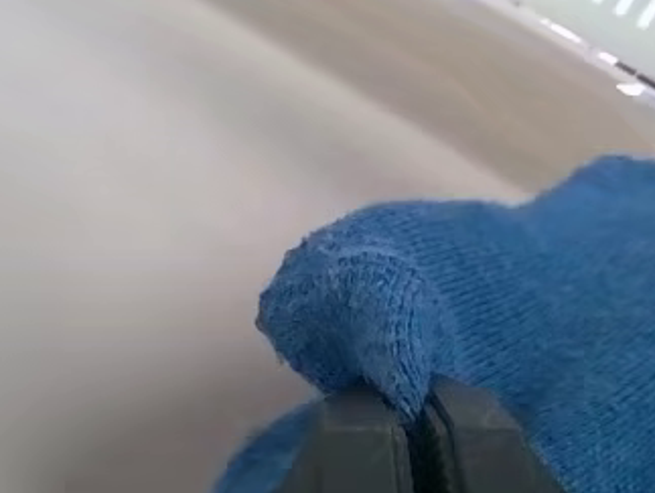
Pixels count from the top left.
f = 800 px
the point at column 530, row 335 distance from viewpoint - 4.9 in.
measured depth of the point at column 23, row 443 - 4.7 in.
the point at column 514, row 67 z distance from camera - 17.0 in.
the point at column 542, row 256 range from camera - 5.4 in.
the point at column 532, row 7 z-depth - 12.1 in.
